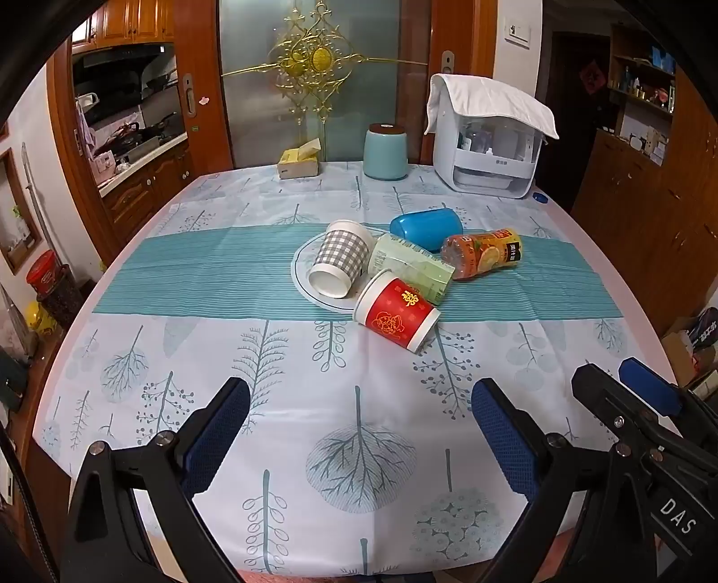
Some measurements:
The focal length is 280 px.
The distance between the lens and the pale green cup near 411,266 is 33cm.
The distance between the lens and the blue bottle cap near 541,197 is 62cm.
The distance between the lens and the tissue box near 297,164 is 62cm.
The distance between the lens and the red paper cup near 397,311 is 28cm.
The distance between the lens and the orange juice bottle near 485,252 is 35cm.
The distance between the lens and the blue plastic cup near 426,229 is 39cm.
